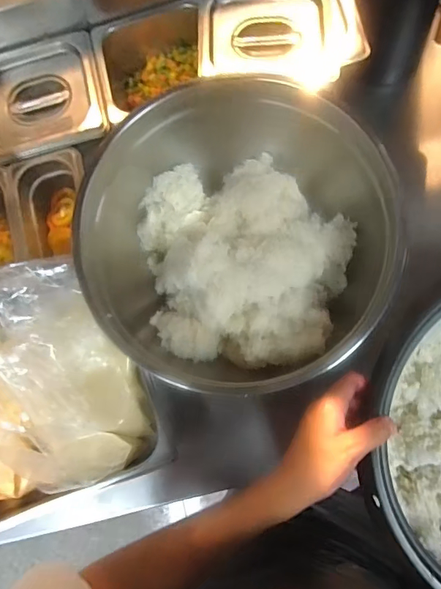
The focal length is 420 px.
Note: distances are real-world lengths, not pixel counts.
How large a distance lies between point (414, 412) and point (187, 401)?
0.31 metres

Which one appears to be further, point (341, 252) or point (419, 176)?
point (419, 176)

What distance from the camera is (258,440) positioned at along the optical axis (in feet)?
1.85

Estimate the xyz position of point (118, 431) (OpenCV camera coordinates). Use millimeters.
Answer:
(-136, 185, 556)

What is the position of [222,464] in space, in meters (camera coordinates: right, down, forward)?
(0.004, 0.244, 0.577)

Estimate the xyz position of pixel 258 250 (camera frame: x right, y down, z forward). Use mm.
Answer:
(49, -52, 526)

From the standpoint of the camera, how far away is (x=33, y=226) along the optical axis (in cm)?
60.5

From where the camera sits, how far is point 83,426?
1.767 feet

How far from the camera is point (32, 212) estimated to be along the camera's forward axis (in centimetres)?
61.5

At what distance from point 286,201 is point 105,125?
264 mm

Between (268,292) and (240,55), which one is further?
(240,55)

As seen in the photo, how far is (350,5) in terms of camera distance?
0.59 metres

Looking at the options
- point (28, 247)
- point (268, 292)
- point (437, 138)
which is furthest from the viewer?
point (437, 138)

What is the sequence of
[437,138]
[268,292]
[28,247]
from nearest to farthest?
1. [268,292]
2. [28,247]
3. [437,138]

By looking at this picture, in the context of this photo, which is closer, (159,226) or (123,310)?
(123,310)

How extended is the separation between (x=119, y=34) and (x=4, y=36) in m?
0.16

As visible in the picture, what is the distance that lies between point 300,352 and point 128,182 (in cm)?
30.6

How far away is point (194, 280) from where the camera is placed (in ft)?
1.67

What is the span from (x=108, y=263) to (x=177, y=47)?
1.220 feet

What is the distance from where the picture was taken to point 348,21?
0.58 metres

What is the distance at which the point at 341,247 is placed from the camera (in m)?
0.55

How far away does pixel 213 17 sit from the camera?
59.7 cm

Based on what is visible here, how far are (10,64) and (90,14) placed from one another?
0.430ft
